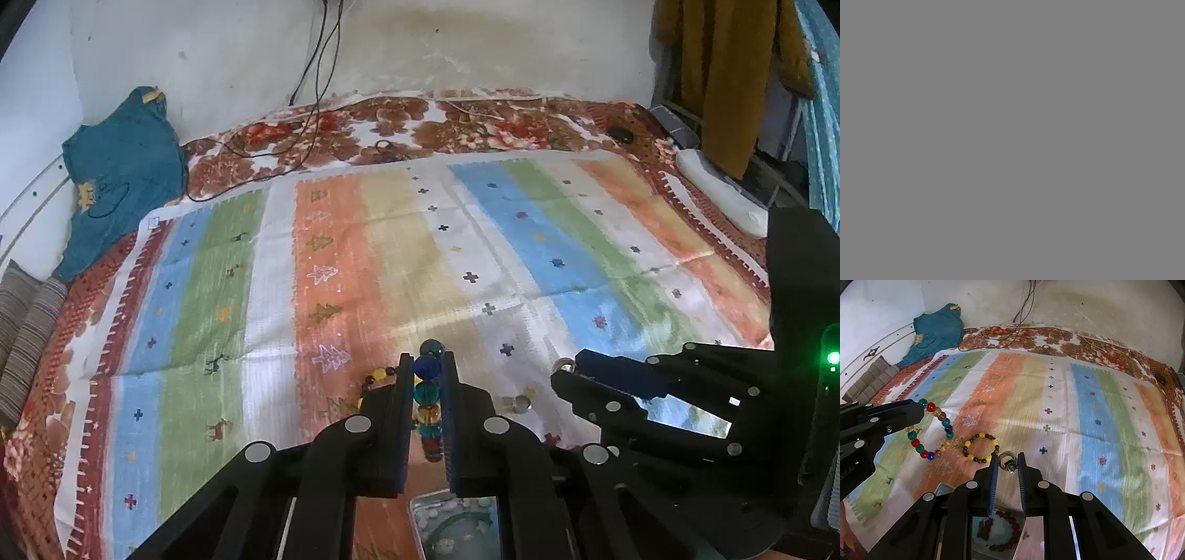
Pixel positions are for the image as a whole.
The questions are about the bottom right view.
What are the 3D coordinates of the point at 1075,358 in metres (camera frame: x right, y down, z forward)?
(0.305, -0.298, 0.593)

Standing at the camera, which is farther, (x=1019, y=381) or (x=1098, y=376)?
(x=1098, y=376)

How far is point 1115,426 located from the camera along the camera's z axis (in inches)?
12.59

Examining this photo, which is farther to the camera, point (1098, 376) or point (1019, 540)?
point (1098, 376)

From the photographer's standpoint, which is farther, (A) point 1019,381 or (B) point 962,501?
(A) point 1019,381

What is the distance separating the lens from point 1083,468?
0.830 ft

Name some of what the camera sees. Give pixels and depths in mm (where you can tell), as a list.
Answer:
- metal fitting (1009, 461): 123 mm
- yellow-and-dark bead bracelet (981, 445)
- multicoloured glass-bead bracelet (934, 428)
- striped bedspread (1091, 411): 356 mm

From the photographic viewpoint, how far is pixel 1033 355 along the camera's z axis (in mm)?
592

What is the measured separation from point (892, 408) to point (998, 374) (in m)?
0.437

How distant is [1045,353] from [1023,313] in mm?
396

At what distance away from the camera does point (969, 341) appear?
73.6cm

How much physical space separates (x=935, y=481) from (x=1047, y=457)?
237 millimetres

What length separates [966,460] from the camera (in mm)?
280

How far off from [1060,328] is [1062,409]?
2.152 feet

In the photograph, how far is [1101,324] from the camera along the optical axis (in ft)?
1.966

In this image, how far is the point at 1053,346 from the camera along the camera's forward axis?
65.0 centimetres

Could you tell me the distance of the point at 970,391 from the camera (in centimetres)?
42.9

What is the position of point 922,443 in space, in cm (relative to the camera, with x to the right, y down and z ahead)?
(-22.7, 5.7, 30.2)
